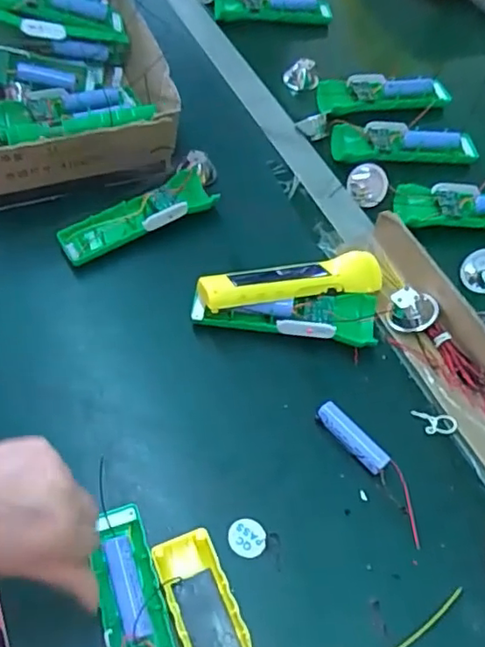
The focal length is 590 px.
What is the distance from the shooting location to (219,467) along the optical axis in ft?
1.57

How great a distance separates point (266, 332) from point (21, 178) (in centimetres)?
29.3

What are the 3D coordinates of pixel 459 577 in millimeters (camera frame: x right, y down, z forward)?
(155, 184, 446)

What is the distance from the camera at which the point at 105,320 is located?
0.55 meters

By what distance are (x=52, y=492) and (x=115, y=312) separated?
259mm

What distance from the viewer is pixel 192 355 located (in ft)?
1.74

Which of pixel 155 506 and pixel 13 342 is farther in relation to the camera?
pixel 13 342

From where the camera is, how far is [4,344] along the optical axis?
1.796 ft

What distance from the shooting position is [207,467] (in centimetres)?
47.8

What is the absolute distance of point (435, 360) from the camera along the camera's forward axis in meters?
0.55

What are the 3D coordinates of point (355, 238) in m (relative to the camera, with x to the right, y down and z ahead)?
(0.120, -0.091, 0.649)

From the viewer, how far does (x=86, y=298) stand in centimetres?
56.3

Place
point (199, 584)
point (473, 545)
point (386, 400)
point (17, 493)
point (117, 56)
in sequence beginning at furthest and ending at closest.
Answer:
point (117, 56) → point (386, 400) → point (473, 545) → point (199, 584) → point (17, 493)

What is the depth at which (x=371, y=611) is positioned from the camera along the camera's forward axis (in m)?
0.43

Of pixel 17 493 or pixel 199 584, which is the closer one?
pixel 17 493

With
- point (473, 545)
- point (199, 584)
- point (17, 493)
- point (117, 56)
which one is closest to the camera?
point (17, 493)

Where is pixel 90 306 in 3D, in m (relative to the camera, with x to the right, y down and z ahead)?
(-0.146, -0.016, 0.557)

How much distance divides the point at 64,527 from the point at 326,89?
0.64 m

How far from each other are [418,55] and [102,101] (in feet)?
2.00

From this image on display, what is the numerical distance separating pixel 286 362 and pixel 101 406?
166mm

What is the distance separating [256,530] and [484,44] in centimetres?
87.3

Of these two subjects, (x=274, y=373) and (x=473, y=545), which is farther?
(x=274, y=373)

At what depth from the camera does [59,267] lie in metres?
0.59
